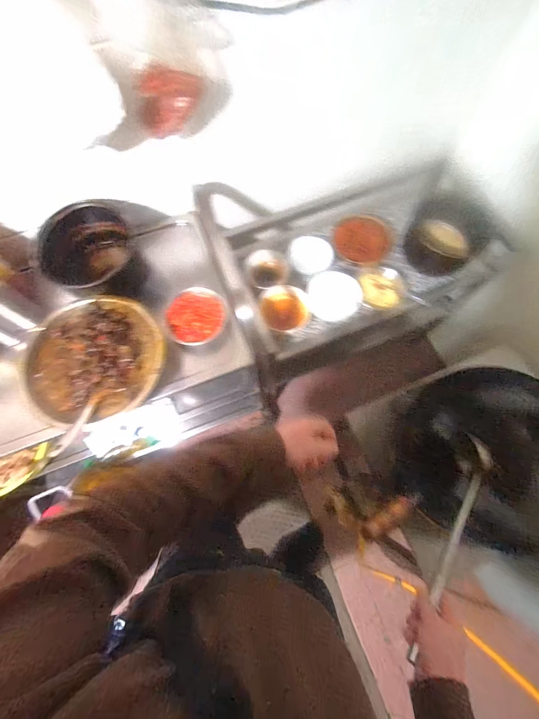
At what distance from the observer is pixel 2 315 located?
68.7cm

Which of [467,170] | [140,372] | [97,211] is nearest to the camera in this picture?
[140,372]

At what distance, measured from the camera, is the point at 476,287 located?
111.2 cm

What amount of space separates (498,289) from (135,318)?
3.884 feet

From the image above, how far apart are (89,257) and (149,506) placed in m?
0.695

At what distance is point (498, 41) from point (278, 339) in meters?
0.966

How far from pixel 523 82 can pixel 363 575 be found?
66.53 inches

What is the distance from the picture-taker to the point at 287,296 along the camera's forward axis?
0.879 m

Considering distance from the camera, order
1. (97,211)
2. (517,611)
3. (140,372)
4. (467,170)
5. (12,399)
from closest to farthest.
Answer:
(140,372)
(97,211)
(12,399)
(467,170)
(517,611)

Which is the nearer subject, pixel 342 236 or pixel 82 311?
pixel 82 311

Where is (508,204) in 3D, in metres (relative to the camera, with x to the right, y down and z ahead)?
(0.762, -0.493, 0.970)

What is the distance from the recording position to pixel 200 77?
1.885ft

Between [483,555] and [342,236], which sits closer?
[342,236]

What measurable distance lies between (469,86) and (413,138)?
184mm

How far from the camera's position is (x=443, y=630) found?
0.455m

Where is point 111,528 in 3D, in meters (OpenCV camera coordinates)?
(-0.168, 0.180, 0.323)

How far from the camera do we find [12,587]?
8.50 inches

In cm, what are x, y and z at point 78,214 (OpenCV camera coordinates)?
(-45.5, -34.7, 72.5)

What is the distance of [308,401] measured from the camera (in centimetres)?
149.2

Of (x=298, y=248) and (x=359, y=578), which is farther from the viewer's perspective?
(x=359, y=578)

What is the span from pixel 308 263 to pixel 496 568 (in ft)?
4.828

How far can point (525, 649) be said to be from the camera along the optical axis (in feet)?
3.982

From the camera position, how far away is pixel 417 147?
1056 mm
